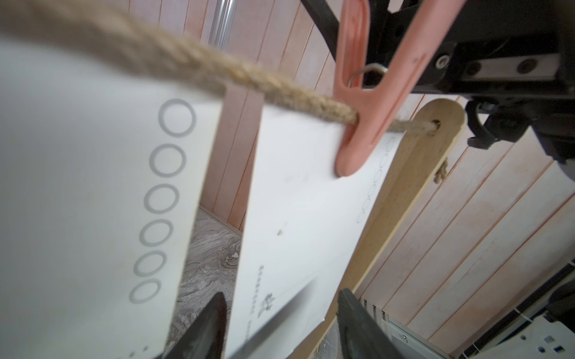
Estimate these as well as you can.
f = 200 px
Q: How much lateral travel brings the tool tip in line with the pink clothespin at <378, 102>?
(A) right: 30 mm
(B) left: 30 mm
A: (A) right: 30 mm
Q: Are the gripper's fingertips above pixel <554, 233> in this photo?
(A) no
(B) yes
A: (A) no
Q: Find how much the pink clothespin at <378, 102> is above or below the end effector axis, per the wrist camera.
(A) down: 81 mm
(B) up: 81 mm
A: (B) up: 81 mm
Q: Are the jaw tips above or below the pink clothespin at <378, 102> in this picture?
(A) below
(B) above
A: (A) below
